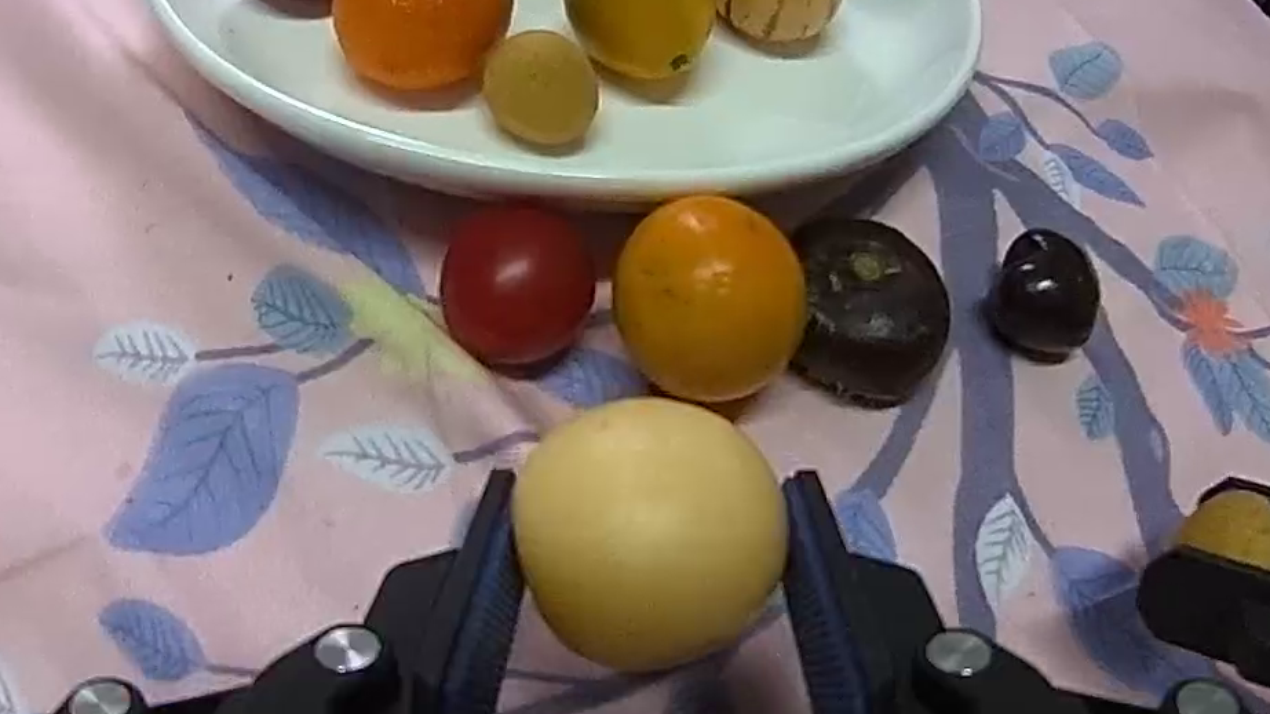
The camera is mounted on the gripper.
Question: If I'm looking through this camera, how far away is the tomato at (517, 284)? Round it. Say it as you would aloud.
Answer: Sixteen centimetres

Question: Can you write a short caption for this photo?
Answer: A gripper picks up a round item beside a dish on a patterned cloth.

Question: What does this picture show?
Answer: A black gripper holds a pale yellow round object over a pink leaf-patterned cloth, with other colourful round items nearby and on a white dish.

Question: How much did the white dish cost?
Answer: Can't tell from the photo.

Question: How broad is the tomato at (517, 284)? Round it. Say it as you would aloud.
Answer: Three centimetres

